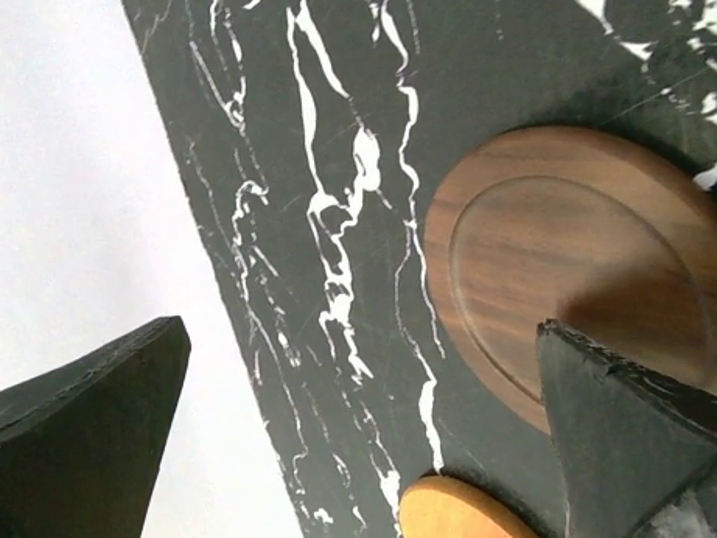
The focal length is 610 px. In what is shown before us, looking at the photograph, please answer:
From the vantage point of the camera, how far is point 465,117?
15.2 cm

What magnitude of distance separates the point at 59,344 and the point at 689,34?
1.007 feet

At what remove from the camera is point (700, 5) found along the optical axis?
0.10 metres

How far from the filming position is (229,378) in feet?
1.21

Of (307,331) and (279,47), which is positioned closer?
(279,47)

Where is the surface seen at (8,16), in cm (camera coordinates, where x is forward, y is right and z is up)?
(26.3, -15.5, 11.2)

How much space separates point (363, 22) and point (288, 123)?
5.6cm

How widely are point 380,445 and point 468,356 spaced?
0.338 feet

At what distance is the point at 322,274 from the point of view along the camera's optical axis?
9.36 inches

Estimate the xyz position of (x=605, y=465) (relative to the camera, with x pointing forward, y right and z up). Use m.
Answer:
(0.105, 0.043, -0.034)

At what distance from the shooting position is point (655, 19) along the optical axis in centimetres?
10.9

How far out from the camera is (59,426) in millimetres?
90

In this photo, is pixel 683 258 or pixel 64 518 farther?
pixel 683 258

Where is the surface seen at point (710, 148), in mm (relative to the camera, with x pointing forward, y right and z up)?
(112, 66, 23)

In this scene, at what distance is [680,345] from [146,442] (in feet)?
0.37

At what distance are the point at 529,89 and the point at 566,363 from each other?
0.06 metres

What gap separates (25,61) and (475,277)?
233mm

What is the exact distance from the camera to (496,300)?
0.533ft

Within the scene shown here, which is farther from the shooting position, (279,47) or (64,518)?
(279,47)

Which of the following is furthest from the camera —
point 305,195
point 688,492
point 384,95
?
point 305,195

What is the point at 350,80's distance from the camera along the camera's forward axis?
0.18 m

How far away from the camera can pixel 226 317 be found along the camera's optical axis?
13.25 inches

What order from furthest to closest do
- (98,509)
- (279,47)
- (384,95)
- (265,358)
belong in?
(265,358) → (279,47) → (384,95) → (98,509)
